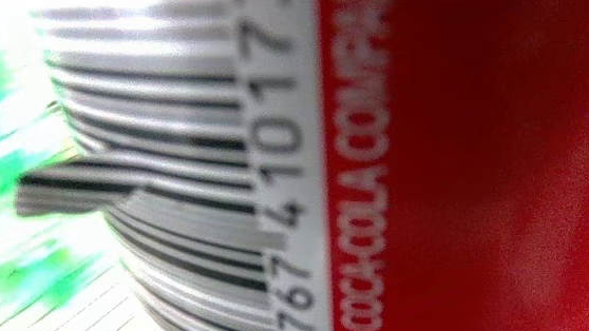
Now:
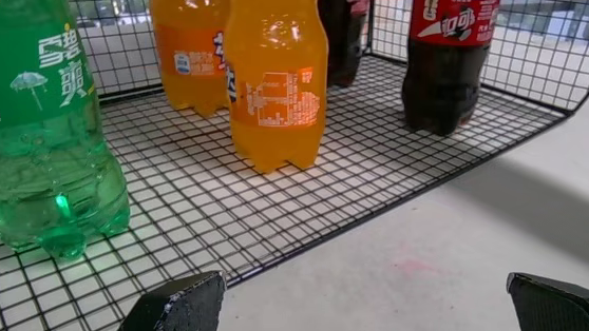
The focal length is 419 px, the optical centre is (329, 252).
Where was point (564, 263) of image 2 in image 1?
hidden
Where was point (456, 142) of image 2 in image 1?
hidden
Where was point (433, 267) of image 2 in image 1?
hidden
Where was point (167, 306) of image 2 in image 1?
on the gripper
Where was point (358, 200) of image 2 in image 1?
hidden
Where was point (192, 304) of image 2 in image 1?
on the gripper
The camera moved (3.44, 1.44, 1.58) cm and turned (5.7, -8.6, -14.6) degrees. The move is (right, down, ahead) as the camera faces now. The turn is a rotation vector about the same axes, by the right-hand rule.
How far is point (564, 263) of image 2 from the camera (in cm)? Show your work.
Same point in image 1: hidden, so can't triangulate
Depth by eye ≈ 21.5 cm
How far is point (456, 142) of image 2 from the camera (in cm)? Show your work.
Same point in image 1: hidden, so can't triangulate
Depth by eye ≈ 32.5 cm
